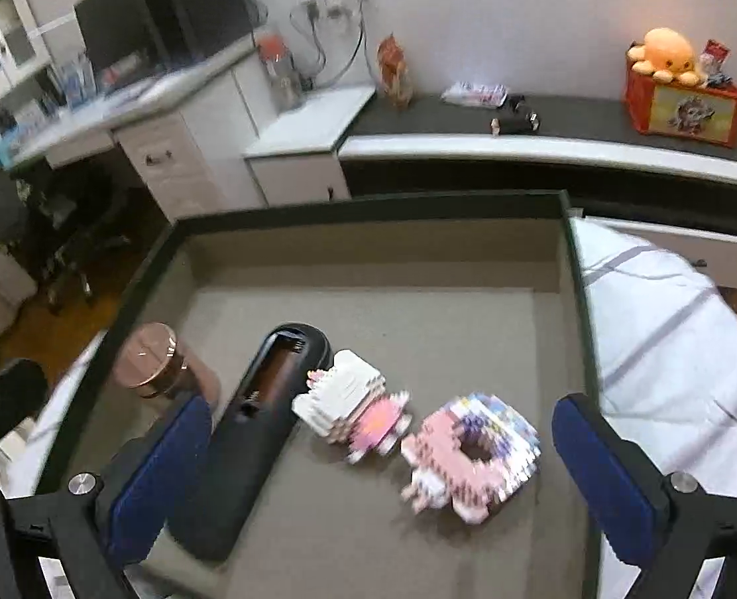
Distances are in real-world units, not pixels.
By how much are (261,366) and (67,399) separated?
207 mm

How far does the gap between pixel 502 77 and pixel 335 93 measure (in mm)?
550

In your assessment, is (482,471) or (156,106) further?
(156,106)

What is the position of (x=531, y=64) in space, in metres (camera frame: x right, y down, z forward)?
(0.480, -0.689, 0.993)

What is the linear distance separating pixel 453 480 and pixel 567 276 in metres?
0.122

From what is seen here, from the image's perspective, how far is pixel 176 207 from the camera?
3.826 ft

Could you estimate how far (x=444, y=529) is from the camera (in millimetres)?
167

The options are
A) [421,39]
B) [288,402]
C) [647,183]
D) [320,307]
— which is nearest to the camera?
[288,402]

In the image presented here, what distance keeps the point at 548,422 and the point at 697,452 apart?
0.087 meters

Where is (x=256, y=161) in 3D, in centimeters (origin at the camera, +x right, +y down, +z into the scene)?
(-33.5, -40.5, 113.2)

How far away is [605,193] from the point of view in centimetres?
85.4

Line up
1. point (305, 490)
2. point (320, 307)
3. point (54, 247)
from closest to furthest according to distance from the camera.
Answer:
point (305, 490), point (320, 307), point (54, 247)

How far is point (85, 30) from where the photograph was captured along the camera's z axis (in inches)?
42.70

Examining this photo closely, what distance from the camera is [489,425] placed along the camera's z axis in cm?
17.1

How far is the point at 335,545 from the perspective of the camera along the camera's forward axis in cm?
17.3

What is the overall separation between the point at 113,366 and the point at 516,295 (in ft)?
0.877

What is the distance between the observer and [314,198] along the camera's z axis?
46.67 inches

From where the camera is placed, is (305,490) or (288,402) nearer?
(305,490)

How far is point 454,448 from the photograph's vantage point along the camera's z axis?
6.58 inches

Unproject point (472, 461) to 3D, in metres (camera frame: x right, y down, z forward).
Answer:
(0.048, 0.075, 0.175)

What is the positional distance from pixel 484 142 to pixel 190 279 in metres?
0.833

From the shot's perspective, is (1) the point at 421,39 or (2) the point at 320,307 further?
(1) the point at 421,39

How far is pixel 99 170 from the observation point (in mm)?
1566
